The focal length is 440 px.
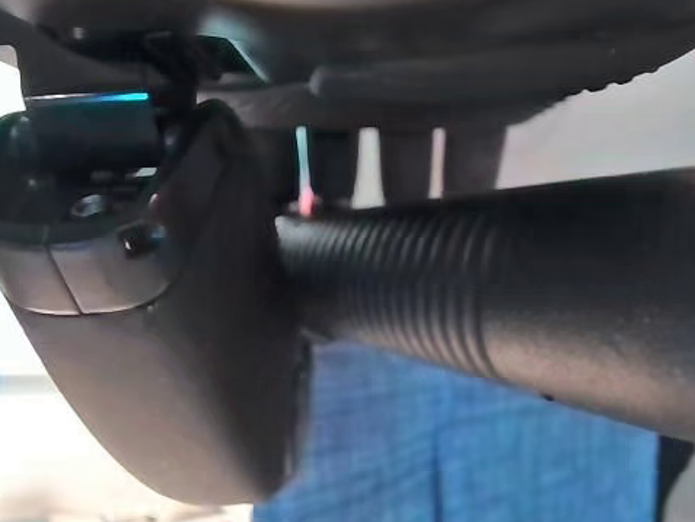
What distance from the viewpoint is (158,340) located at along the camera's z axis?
0.06m

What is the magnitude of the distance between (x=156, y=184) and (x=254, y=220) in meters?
0.02

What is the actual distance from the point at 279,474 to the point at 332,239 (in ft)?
0.17

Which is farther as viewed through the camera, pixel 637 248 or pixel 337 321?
pixel 337 321

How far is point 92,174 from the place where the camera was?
0.06 m

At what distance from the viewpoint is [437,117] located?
0.277 ft

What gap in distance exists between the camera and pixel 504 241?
0.241 feet

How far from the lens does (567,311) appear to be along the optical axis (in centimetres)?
6.6

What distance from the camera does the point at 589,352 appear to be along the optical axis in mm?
64

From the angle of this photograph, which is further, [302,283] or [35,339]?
[302,283]

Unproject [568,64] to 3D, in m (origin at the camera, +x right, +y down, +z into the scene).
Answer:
(0.031, -0.027, 0.062)

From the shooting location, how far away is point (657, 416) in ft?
0.20

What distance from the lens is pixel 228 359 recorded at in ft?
0.23

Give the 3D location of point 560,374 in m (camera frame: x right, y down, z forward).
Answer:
(0.034, 0.018, 0.069)

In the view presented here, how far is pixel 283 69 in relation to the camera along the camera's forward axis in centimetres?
6.3

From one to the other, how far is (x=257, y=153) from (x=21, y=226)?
0.117 ft

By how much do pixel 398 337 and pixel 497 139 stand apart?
74 mm

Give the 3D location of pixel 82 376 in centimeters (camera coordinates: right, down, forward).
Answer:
(-3.9, 1.7, 6.4)

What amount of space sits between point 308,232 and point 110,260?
0.180ft

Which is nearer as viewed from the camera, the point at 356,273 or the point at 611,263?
the point at 611,263

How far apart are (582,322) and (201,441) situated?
6.5cm
